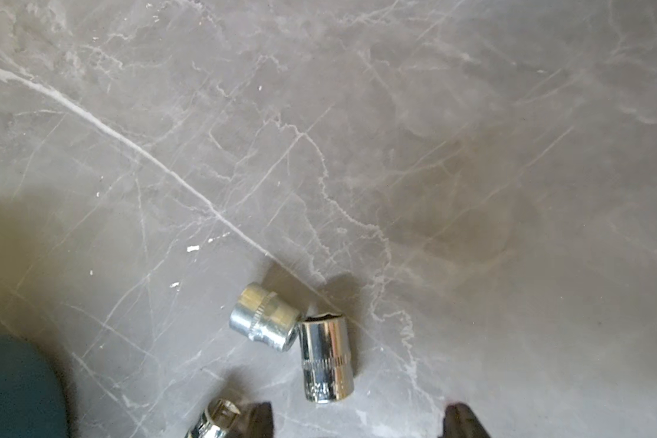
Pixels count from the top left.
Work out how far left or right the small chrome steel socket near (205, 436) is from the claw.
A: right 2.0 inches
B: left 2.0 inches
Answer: B
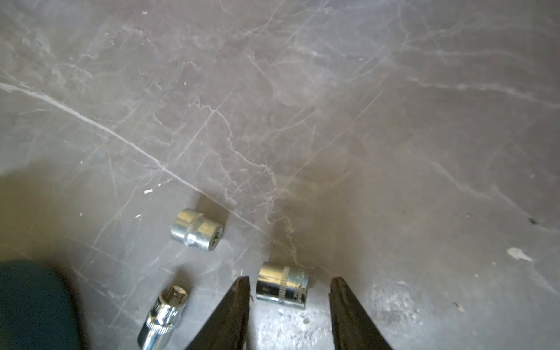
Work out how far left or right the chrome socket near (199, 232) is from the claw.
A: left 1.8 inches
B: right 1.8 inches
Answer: A
